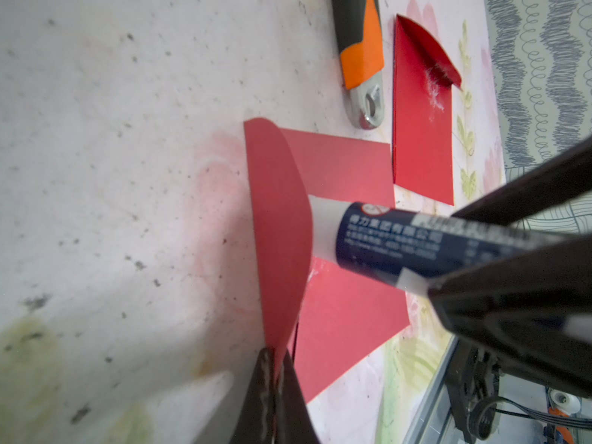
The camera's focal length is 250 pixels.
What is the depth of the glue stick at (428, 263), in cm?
7.2
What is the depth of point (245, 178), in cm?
9.5
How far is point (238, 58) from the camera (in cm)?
9.5
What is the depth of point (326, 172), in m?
0.123
